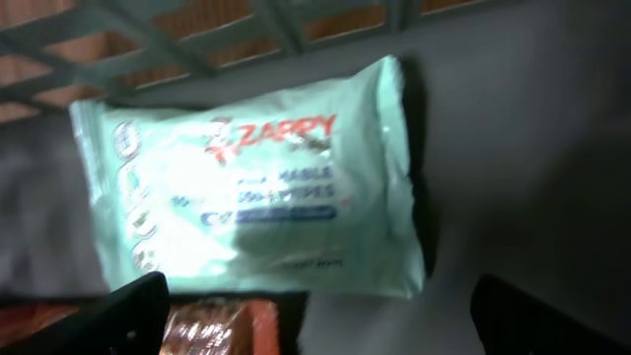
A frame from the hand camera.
The distance between the camera and point x=515, y=277 comes out to 115 millimeters.
The distance between the lens and the orange shiny packet at x=222, y=330 is 113 millimeters.
By my estimate, point x=615, y=155 is 106 millimeters from the camera.
